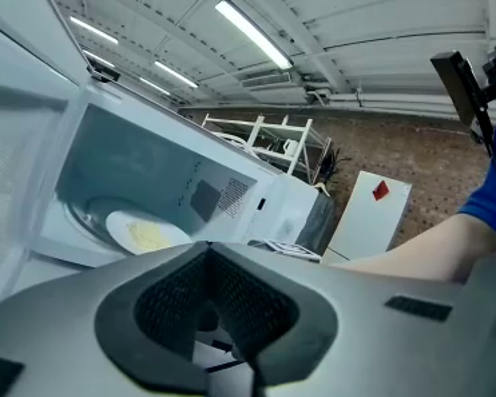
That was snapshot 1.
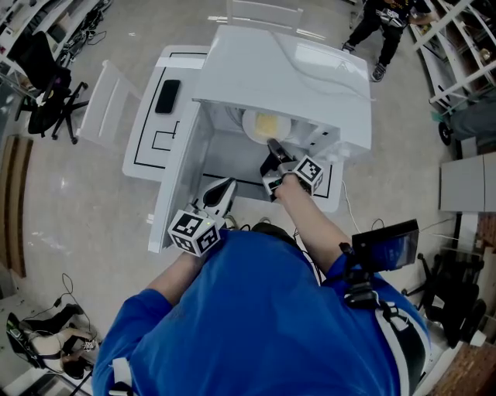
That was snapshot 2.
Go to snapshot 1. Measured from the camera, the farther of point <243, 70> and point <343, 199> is point <243, 70>.
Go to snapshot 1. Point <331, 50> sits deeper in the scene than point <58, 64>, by 2.00 meters.
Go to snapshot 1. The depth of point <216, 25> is 2.22 meters.
